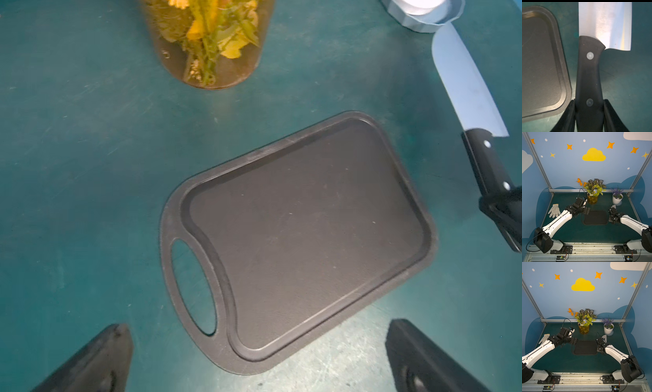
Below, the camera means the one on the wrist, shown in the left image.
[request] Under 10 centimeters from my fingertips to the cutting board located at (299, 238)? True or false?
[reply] False
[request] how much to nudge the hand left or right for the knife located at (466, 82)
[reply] Right by 25.1 centimeters
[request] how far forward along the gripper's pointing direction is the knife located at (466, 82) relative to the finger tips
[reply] Approximately 26.9 centimeters
